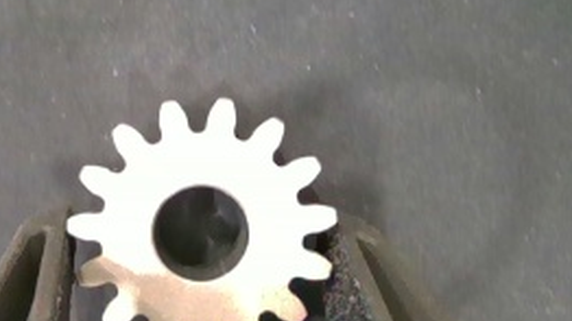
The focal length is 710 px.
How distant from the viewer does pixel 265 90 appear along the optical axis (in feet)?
0.455

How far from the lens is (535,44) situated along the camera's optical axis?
0.484 ft

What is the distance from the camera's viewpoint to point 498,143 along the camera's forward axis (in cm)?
14.6

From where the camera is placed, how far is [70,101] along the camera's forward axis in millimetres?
133

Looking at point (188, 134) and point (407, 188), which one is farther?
point (407, 188)

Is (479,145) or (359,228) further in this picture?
(479,145)

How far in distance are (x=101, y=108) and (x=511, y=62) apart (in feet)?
0.253

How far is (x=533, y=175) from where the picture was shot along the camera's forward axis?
147 mm

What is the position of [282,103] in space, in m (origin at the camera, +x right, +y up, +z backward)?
(-0.001, 0.010, -0.139)

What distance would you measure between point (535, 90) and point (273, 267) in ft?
0.210

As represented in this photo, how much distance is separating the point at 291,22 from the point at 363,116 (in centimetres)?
2.2

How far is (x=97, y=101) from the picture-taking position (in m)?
0.134

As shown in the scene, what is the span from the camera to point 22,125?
13.2 centimetres

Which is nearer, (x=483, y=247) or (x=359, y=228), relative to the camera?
(x=359, y=228)

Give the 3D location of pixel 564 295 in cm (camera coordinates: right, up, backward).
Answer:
(5.2, -2.7, -14.8)

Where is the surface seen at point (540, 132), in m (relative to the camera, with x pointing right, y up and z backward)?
(0.046, 0.005, -0.148)

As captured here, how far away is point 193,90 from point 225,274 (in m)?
0.039

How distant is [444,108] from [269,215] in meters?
0.046

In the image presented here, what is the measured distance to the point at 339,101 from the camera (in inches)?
5.55

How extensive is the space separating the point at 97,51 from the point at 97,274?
4.5 cm

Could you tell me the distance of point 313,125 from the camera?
0.460ft
